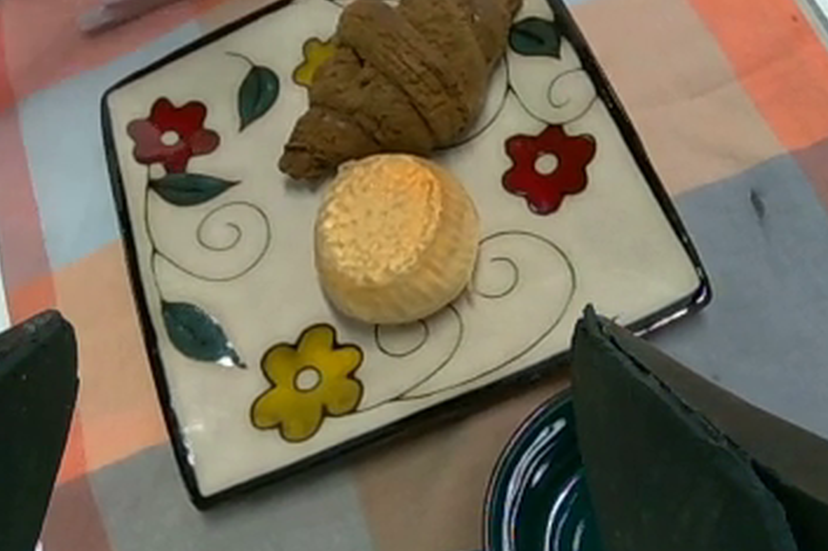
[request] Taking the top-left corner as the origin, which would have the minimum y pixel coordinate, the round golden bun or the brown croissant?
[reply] The brown croissant.
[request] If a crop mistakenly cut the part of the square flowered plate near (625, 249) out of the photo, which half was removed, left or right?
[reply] Right.
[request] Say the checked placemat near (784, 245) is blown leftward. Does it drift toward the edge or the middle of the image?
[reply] The middle.
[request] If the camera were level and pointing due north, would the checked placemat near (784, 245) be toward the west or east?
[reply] East.
